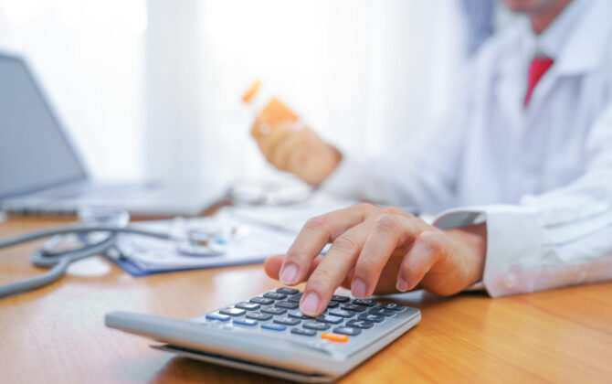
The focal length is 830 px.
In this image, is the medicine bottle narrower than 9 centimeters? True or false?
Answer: True
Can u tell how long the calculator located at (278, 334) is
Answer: 17.7 centimeters
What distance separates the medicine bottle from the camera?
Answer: 99.1 centimeters
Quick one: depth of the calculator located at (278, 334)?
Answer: 48.3 centimeters
